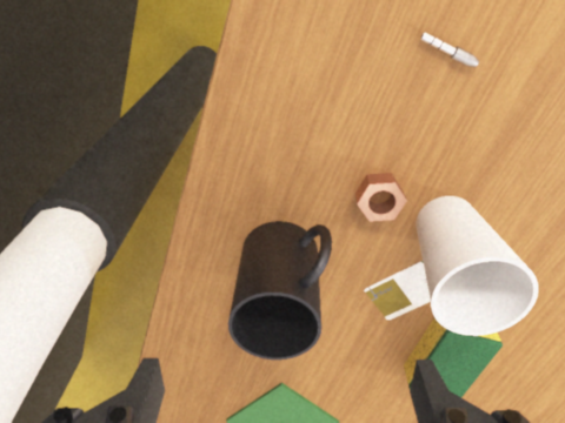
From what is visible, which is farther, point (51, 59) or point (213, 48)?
point (213, 48)

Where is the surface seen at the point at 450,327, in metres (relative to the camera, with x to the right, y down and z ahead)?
(0.134, 0.092, 0.359)

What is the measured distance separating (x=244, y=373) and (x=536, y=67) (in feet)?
1.479

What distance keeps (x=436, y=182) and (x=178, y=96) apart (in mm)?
461

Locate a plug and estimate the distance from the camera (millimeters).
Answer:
[451,51], 349 millimeters

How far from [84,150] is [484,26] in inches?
31.50

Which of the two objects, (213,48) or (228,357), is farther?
(213,48)

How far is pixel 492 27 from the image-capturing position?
1.136 ft

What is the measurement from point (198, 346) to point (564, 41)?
0.473 metres

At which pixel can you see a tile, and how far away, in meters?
[281,409], 0.589 meters

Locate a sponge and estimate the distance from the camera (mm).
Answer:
(454, 355), 483 mm

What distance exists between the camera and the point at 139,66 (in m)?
1.041

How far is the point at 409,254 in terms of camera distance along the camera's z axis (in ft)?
1.509

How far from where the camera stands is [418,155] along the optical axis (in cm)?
40.3

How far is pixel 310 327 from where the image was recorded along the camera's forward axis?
402 mm

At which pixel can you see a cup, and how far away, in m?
(476,286), 0.396 m

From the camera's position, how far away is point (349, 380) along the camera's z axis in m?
0.563

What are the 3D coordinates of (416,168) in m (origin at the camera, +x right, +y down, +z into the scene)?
(0.121, -0.039, 0.410)

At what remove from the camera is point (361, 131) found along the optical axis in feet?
1.291

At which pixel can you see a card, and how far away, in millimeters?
(400, 291), 485 millimeters

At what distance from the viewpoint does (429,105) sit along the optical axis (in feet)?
1.245

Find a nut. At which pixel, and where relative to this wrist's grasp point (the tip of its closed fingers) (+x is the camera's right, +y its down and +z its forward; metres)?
(383, 207), offset (0.092, -0.058, 0.274)

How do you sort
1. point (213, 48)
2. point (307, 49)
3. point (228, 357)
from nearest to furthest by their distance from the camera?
point (307, 49) → point (228, 357) → point (213, 48)
